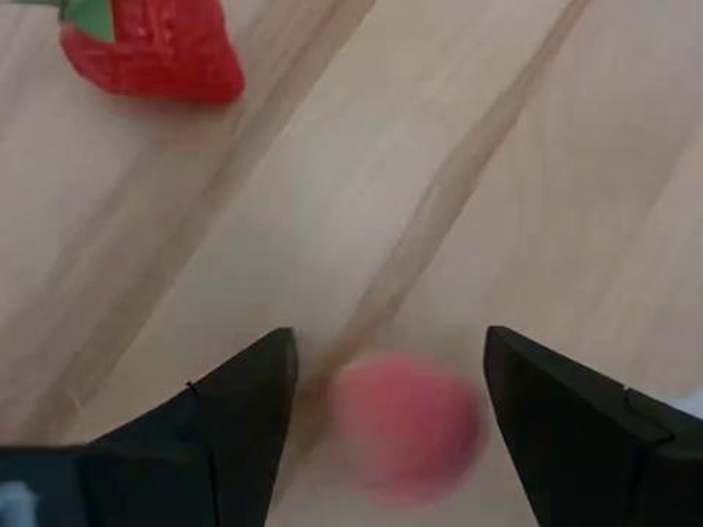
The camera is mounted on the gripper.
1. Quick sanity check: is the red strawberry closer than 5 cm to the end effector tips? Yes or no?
No
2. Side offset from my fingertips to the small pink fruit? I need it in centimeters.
right by 0.5
